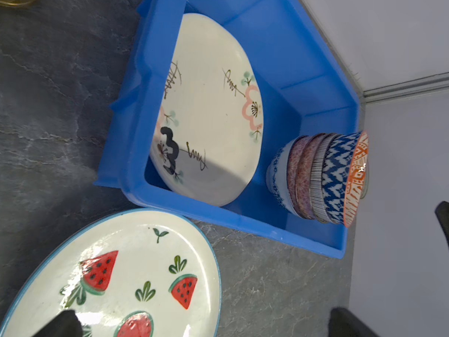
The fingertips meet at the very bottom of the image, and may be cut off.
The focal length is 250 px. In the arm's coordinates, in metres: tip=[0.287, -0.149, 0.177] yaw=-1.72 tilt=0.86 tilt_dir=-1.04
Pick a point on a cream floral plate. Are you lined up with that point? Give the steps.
Cream floral plate: pixel (133, 271)
Spot straight below the gripper: (77, 256)
Offset right in the image ≈ 0.050 m
Offset up in the image ≈ -0.023 m
Image right, in the arm's axes = (cos(yaw), sin(yaw)) = (cos(-1.72), sin(-1.72)) = (-0.149, -0.989)
Image up, in the arm's axes = (-sin(yaw), cos(yaw)) = (0.989, -0.149)
Move = offset right × image right + offset up × image up = 0.050 × (-0.149, -0.989) + (-0.023) × (0.989, -0.149) = (-0.030, -0.046) m
Goal = tip + move = (0.287, -0.149) + (-0.030, -0.046) = (0.257, -0.195) m
Length of the move = √((-0.030)² + (-0.046)²) = 0.055 m
Lined up (within 0.02 m)? 0.055 ≥ 0.02, so no
